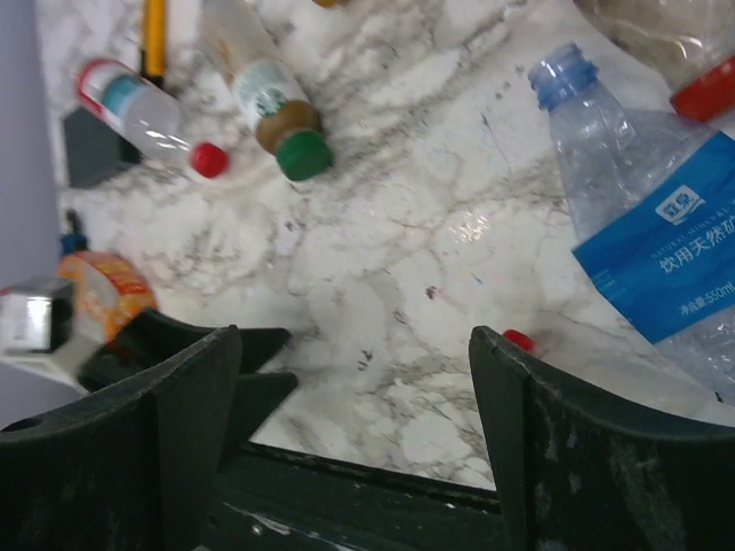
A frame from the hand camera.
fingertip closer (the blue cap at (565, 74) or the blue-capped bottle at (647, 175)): The blue-capped bottle.
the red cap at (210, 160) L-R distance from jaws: Left by 6 inches.
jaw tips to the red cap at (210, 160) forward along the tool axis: 11 inches.
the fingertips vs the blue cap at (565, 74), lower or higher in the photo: Lower.
